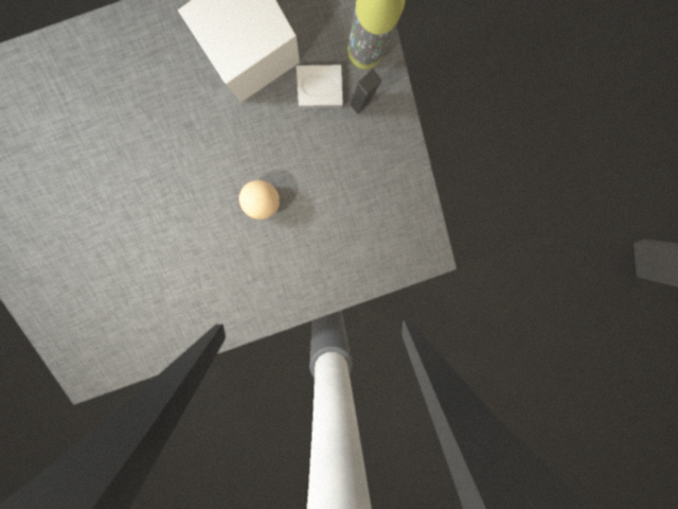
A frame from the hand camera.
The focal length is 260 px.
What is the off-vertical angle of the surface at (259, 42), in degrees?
90°
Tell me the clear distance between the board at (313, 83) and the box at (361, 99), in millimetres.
14 mm
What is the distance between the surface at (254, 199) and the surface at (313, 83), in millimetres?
225 mm
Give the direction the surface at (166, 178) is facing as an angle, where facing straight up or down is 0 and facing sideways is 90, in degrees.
0°
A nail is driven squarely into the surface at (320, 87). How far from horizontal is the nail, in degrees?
90°
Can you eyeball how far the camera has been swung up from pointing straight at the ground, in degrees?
13°
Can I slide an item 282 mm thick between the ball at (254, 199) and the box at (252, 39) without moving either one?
no
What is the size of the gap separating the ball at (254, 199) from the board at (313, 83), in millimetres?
142 mm
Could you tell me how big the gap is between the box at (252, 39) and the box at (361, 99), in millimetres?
108 mm
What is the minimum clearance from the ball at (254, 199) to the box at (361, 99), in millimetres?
198 mm
